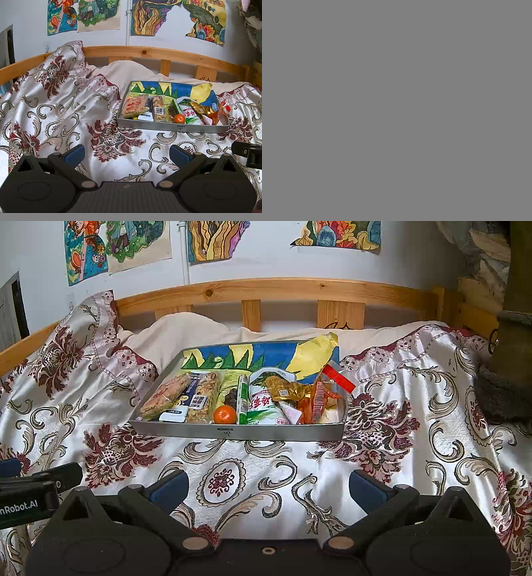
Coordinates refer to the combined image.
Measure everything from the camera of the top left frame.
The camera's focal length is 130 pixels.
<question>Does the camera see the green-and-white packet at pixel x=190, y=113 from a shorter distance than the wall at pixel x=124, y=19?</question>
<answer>yes</answer>
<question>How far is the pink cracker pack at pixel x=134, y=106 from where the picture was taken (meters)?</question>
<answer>0.40 m</answer>
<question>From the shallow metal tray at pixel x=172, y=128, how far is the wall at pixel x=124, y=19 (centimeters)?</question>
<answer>59 cm</answer>
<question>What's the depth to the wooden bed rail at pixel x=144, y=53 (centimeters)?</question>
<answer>60 cm</answer>
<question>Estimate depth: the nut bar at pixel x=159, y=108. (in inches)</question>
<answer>16 in</answer>
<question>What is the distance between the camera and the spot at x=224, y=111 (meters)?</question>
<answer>0.35 m</answer>
